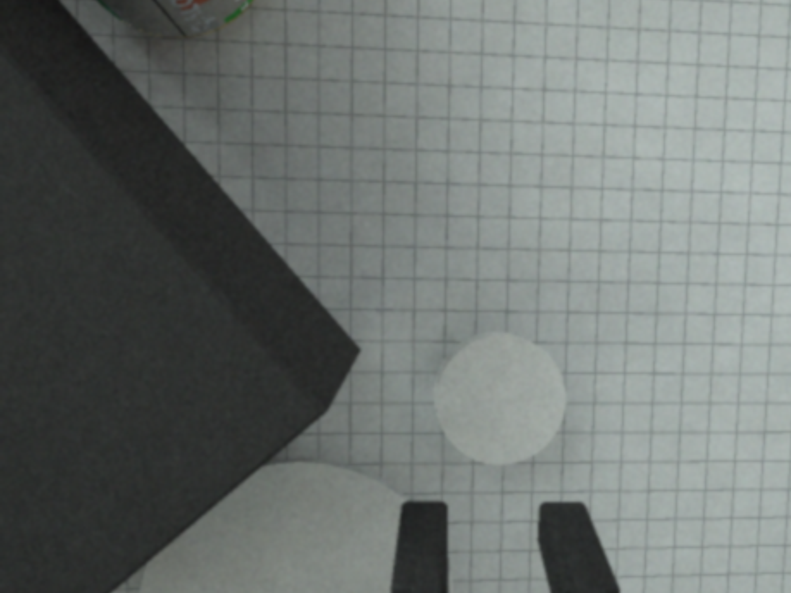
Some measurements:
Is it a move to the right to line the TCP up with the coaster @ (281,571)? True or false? False.
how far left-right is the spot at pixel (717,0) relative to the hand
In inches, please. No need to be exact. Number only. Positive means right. 3
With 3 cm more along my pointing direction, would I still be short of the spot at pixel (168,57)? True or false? True.
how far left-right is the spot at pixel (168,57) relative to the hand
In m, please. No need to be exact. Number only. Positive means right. -0.09
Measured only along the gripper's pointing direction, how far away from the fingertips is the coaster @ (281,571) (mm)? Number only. 37
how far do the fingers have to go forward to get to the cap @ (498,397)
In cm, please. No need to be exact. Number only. 5
